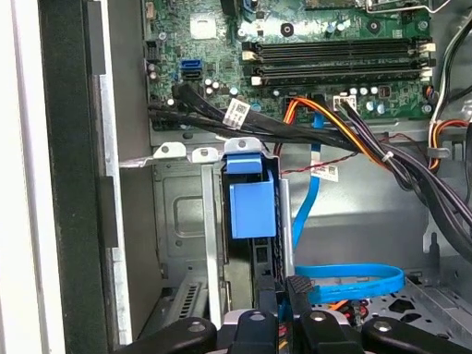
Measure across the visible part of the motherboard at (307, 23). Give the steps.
Actual span ≈ 24.4 cm
Endpoints: (144, 23), (429, 23)
Span in pixels = 429 - 144 = 285 px
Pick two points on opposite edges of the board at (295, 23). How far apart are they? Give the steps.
Actual span ≈ 24.4 cm
Endpoints: (144, 23), (429, 23)
Span in pixels = 429 - 144 = 285 px
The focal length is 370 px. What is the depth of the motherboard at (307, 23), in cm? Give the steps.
Distance from the camera = focal length · actual span / span in pixels = 370 · 24.4 / 285 = 31.7 cm
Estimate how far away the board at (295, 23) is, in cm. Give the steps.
Distance from the camera = focal length · actual span / span in pixels = 370 · 24.4 / 285 = 31.7 cm
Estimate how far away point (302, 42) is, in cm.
31.3
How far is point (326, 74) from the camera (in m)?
0.301
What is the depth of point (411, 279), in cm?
33.4
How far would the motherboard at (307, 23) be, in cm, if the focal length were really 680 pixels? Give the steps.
Distance from the camera = focal length · actual span / span in pixels = 680 · 24.4 / 285 = 58.2 cm
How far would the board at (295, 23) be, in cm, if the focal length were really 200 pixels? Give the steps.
Distance from the camera = focal length · actual span / span in pixels = 200 · 24.4 / 285 = 17.1 cm
